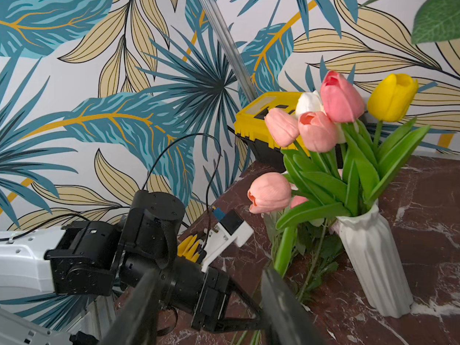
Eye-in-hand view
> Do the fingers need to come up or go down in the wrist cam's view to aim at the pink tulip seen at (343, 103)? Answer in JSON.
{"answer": "up"}
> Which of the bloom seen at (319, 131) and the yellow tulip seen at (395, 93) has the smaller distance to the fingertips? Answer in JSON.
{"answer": "bloom"}
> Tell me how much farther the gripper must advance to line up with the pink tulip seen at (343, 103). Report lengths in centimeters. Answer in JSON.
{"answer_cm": 14.9}
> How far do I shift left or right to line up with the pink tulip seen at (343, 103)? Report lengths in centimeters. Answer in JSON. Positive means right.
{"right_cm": 11.8}
